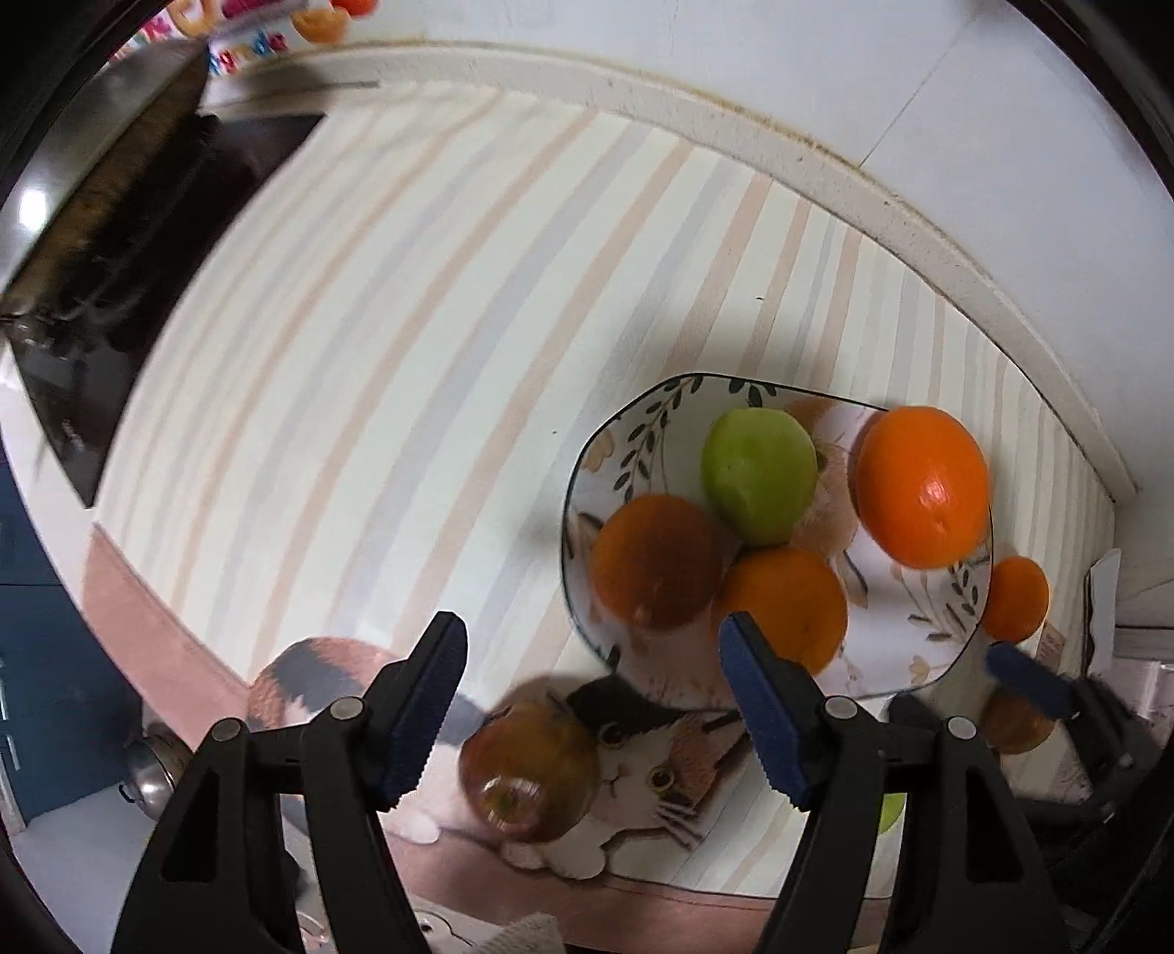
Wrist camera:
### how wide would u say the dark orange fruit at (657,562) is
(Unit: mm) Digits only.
54

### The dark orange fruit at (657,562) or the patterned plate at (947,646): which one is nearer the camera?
dark orange fruit

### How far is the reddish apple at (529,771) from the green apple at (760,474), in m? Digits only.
0.148

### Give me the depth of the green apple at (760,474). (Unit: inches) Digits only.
6.6

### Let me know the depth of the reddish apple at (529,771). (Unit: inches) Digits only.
5.9

